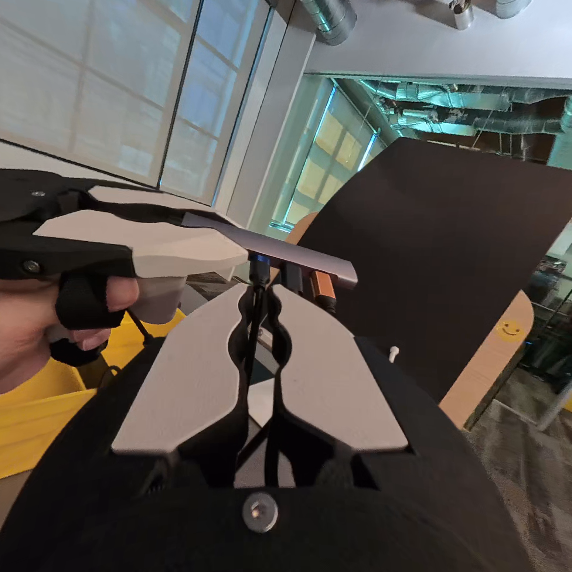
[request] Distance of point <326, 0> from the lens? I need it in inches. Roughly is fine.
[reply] 107
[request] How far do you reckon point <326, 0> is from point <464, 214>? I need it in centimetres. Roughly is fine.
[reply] 323
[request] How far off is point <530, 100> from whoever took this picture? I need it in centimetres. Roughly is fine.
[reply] 299
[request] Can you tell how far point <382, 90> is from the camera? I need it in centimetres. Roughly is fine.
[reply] 370
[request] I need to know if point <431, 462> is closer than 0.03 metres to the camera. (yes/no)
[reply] no
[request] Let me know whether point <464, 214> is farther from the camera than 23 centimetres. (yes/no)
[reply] yes
